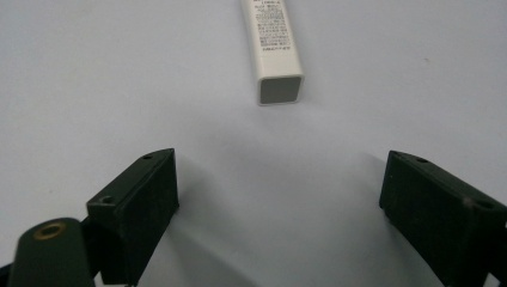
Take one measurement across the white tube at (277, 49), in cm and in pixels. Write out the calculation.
Physical size: about 1.8 cm
Endpoints: (252, 54), (294, 46)
Size in pixels = sqrt((294 - 252)^2 + (54 - 46)^2) = 43 px
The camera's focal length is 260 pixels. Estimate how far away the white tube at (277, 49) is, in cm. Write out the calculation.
Distance from the camera = focal length * physical size / size in pixels = 260 * 1.8 / 43 = 10.9 cm
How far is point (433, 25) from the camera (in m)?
0.149
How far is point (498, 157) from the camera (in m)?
0.110
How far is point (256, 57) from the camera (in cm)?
11.0
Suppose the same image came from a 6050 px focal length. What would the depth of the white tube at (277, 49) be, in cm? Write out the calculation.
Distance from the camera = focal length * physical size / size in pixels = 6050 * 1.8 / 43 = 253.3 cm
